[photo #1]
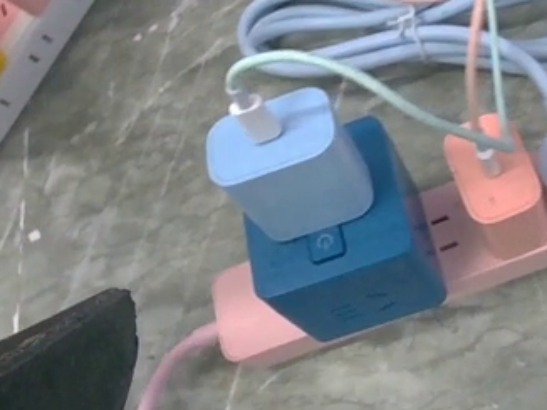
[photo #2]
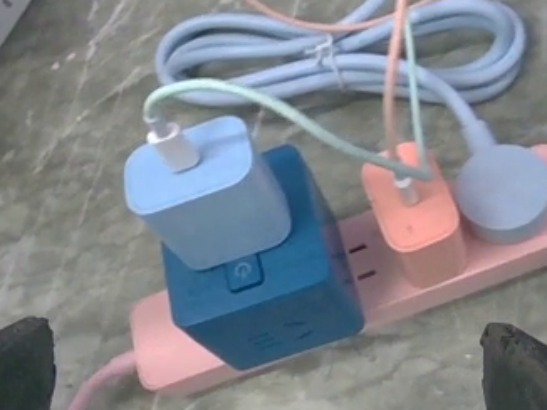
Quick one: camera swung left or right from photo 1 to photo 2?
right
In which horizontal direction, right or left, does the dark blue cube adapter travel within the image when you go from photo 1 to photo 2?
left
